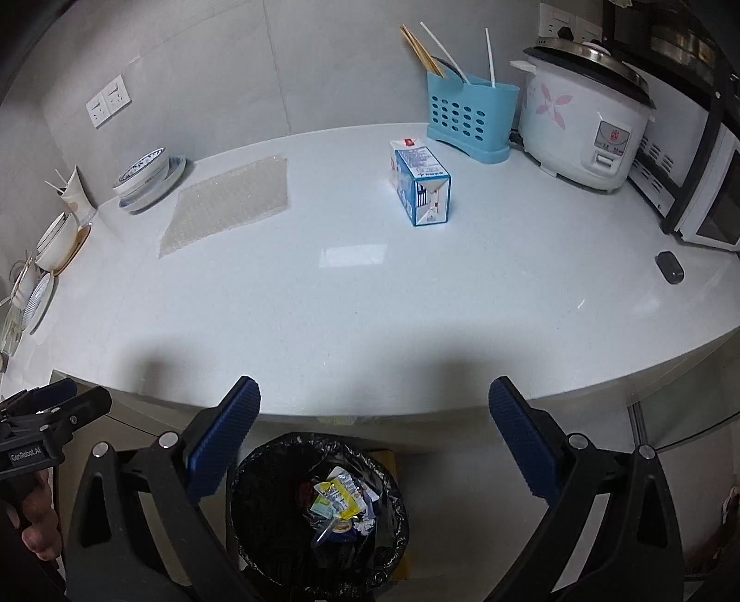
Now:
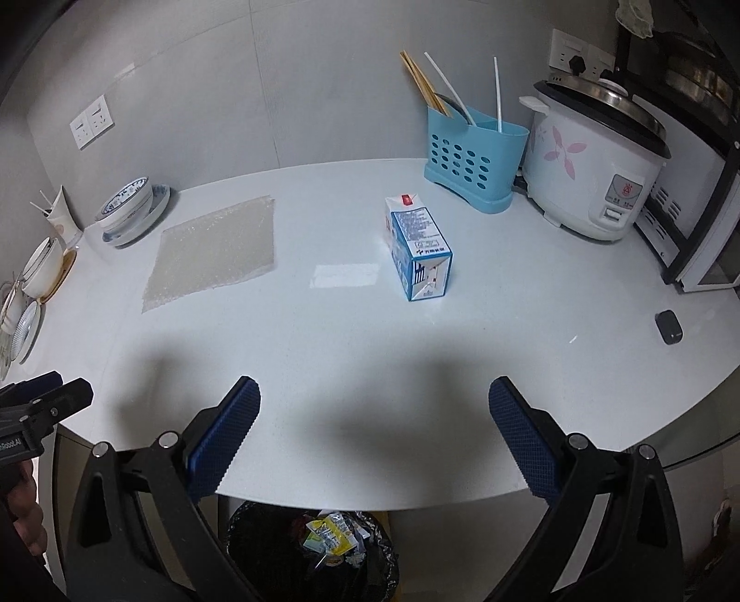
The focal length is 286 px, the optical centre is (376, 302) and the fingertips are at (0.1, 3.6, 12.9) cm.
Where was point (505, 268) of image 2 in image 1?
[504, 205]
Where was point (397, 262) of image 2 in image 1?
[402, 194]
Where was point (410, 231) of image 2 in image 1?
[412, 162]
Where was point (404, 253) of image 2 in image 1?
[407, 180]
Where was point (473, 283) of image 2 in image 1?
[474, 215]
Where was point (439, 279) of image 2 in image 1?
[440, 204]
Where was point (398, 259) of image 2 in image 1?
[402, 190]
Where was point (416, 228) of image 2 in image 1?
[417, 160]
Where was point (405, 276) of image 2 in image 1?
[409, 201]
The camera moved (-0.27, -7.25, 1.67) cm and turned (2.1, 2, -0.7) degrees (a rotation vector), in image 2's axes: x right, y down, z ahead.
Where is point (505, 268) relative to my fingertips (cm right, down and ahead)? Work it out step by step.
Match in image 1: (504, 205)
Lens distortion: too large to triangulate
Depth by eye ≈ 33.0 cm
Right of the camera ≈ 16.1 cm
Down from the camera ≈ -4.1 cm
From the fingertips = (right, down, depth) − fingertips = (16.1, -4.1, 33.0) − (0.1, 3.6, 12.9) = (16.0, -7.7, 20.1) cm
Would closing now pinch that exact spot? no
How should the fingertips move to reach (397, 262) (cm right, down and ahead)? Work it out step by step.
Match in image 1: (402, 194)
Lens distortion: too large to triangulate
Depth by eye ≈ 31.7 cm
Right of the camera = (x − centre x) × depth ÷ focal length = (397 − 376) × 31.7 ÷ 286 = 2.3 cm
Down from the camera = (y − centre y) × depth ÷ focal length = (262 − 302) × 31.7 ÷ 286 = -4.4 cm
From the fingertips = (right, down, depth) − fingertips = (2.3, -4.4, 31.7) − (0.1, 3.6, 12.9) = (2.2, -8.0, 18.8) cm
Would closing now pinch that exact spot? no
